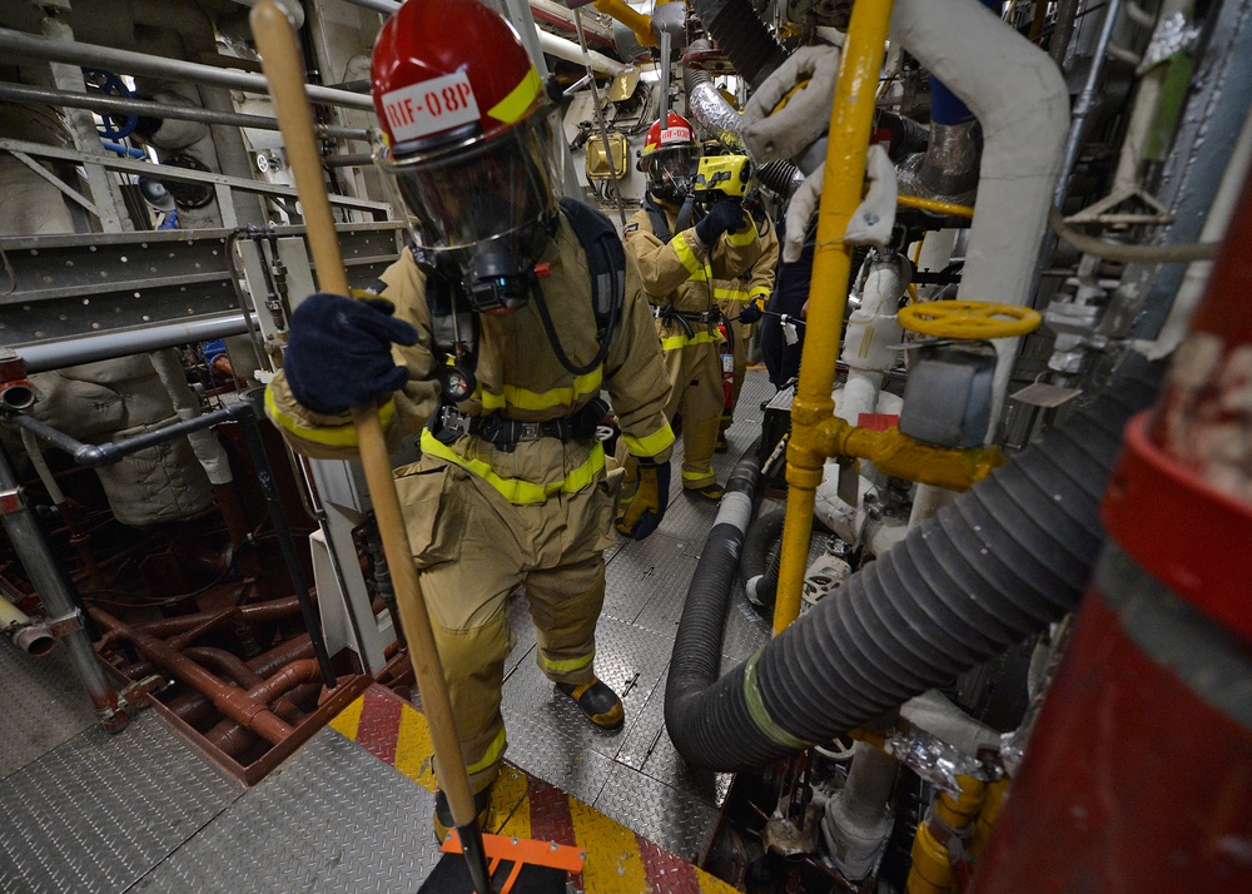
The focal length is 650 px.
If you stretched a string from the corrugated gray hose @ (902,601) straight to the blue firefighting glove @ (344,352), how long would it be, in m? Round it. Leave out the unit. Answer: 0.80
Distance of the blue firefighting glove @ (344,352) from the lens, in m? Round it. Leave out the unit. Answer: 0.89
